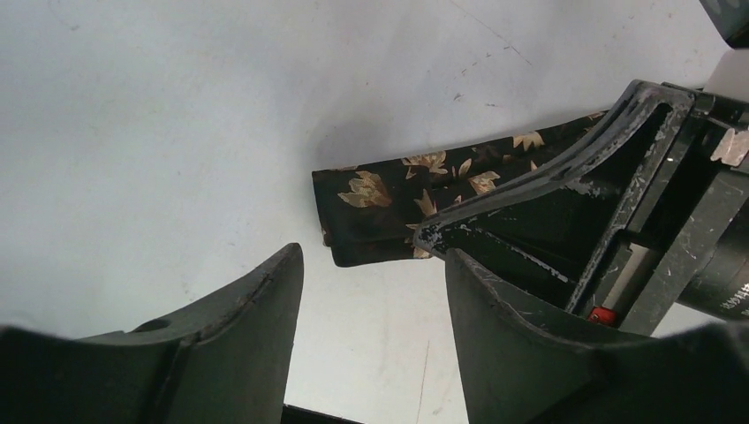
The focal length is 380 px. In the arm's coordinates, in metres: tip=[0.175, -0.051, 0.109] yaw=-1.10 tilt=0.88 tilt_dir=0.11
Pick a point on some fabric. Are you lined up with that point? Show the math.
Fabric: pixel (378, 198)
Where the gripper would land if it went straight down: (308, 228)
Offset right in the image ~ 0.034 m
Offset up in the image ~ 0.021 m
Image right, in the arm's axes = (cos(yaw), sin(yaw)) = (cos(-1.10), sin(-1.10)) = (0.454, -0.891)
Image up, in the arm's axes = (-sin(yaw), cos(yaw)) = (0.891, 0.454)
Move = offset right * image right + offset up * image up = 0.034 * (0.454, -0.891) + 0.021 * (0.891, 0.454) = (0.034, -0.021) m
New position = tip + move = (0.175, -0.051) + (0.034, -0.021) = (0.209, -0.072) m
Distance to move = sqrt(0.034**2 + (-0.021)**2) = 0.040 m
Lined up (within 0.02 m)? 0.040 >= 0.02, so no
